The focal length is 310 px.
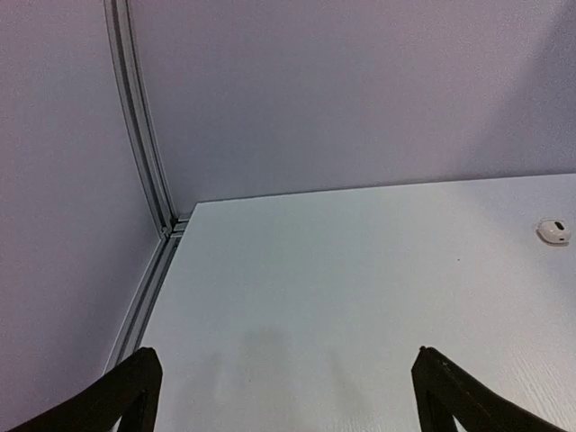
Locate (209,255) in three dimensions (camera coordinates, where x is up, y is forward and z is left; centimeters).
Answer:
(-5.6, 38.6, 9.9)

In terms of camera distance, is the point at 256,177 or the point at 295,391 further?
the point at 256,177

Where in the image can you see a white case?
(553, 230)

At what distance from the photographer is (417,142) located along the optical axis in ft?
1.543

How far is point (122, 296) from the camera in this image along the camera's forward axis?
35.4 cm

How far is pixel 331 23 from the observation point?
0.376 metres

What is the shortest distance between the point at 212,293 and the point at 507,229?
0.404 m

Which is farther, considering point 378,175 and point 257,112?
point 378,175

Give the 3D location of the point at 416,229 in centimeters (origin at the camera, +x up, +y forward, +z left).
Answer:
(-2.4, 38.7, -17.5)

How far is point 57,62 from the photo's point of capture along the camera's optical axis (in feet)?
0.779

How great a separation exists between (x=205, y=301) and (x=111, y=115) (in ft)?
0.922

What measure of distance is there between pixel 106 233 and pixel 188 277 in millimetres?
119

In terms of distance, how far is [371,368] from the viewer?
225mm

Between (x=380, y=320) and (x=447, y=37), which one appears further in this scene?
(x=447, y=37)

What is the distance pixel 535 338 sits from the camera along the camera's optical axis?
20.9cm

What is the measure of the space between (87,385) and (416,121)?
1.879 ft

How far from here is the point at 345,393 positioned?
20.9cm

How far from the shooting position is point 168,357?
0.822ft
